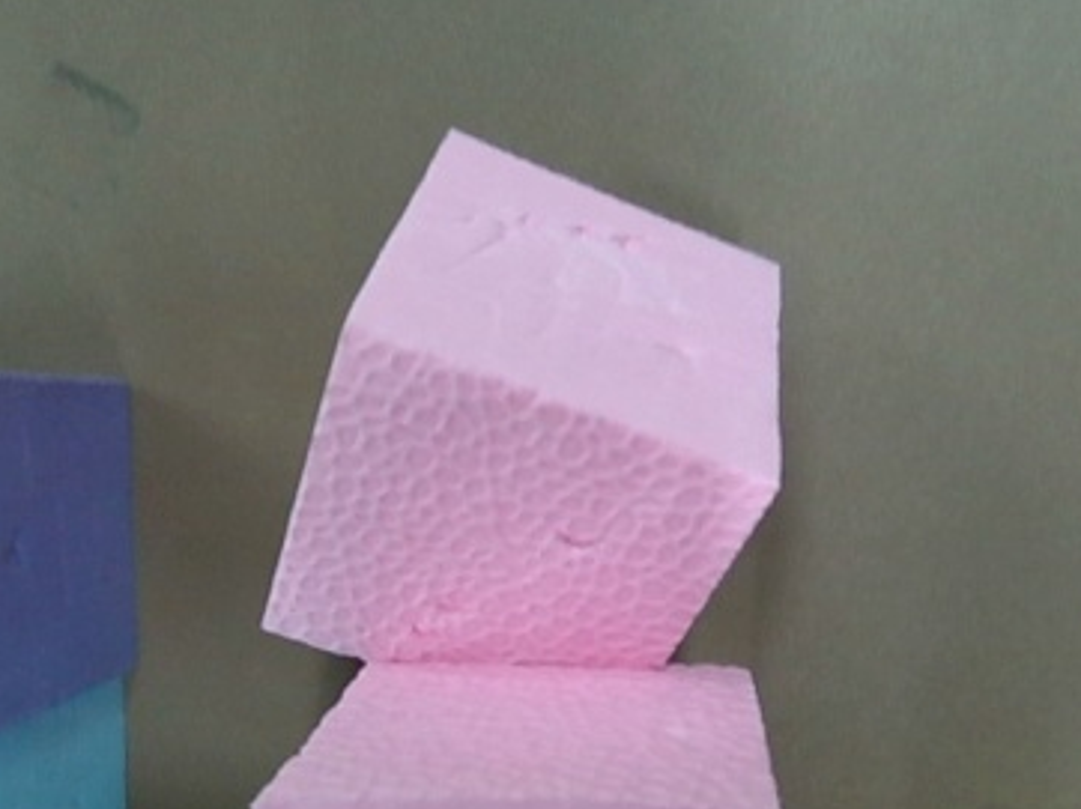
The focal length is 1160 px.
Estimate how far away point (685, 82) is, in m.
0.219
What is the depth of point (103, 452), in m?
0.225
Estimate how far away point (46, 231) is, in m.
0.231
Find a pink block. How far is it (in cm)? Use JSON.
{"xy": [544, 467], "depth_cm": 14.9}
